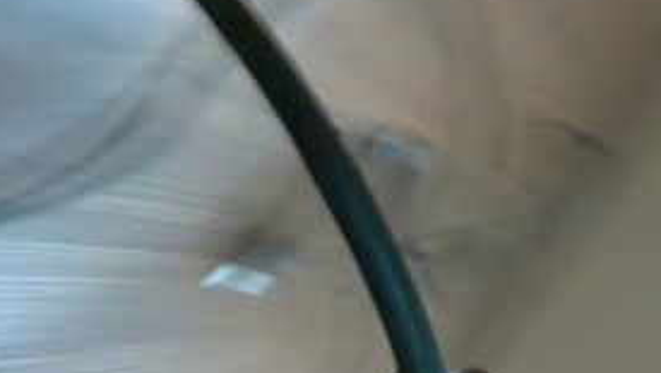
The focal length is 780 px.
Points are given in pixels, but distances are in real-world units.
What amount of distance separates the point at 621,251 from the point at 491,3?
596 millimetres

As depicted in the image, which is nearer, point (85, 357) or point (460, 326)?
point (85, 357)

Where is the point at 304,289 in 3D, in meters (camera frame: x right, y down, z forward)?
(-0.012, 0.056, 0.441)

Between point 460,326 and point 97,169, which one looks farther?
point 460,326

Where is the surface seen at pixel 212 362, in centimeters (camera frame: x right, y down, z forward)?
(-5.6, 8.7, 40.9)

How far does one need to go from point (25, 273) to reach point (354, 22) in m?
0.150

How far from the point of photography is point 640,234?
35.33 inches

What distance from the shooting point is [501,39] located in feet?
1.446

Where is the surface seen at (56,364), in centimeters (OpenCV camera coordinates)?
(-9.9, 6.5, 31.0)

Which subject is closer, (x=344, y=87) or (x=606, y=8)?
(x=344, y=87)

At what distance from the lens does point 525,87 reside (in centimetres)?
51.6

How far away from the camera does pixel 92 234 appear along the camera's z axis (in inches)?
11.00

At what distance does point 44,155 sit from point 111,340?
110mm

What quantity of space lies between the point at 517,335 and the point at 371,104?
0.660 m

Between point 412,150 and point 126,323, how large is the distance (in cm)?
18.4

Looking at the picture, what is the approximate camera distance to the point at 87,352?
320 millimetres

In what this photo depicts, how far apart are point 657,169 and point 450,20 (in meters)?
0.621

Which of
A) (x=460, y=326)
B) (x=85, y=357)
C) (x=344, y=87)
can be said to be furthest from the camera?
(x=460, y=326)

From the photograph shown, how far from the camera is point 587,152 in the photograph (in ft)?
2.564

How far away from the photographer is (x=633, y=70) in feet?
2.371

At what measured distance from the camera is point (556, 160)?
0.690 metres

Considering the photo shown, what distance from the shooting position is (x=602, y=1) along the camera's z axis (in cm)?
53.4

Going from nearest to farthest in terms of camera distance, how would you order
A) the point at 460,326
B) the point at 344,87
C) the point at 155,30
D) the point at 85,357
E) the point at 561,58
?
the point at 155,30, the point at 85,357, the point at 344,87, the point at 561,58, the point at 460,326
